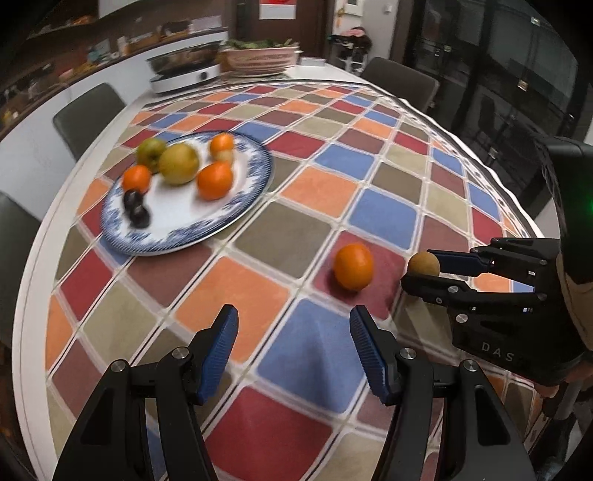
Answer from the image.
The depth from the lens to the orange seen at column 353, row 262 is 6.1 inches.
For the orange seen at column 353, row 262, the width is 1.2 inches.
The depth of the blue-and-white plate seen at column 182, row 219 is 7.9 inches.
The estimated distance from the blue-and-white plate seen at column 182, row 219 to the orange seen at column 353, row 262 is 6.4 inches.
